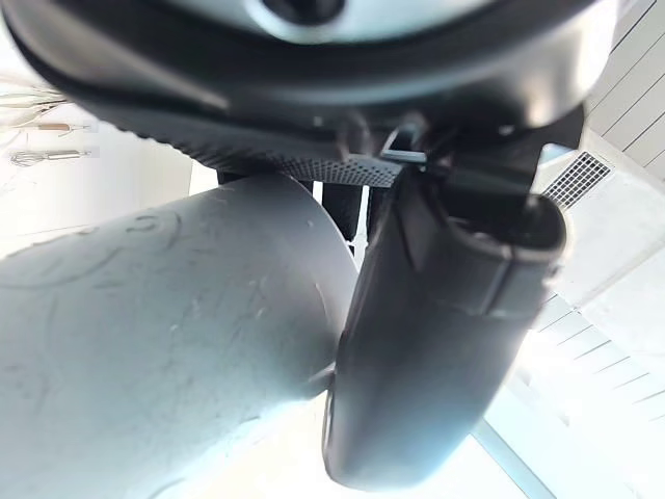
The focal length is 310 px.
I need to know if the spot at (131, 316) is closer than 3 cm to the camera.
no
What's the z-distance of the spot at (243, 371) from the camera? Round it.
7 cm
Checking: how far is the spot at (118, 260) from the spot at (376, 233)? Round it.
6 cm
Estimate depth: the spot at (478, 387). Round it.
6 cm
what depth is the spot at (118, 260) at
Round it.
7 cm
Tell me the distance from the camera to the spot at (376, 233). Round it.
6 cm
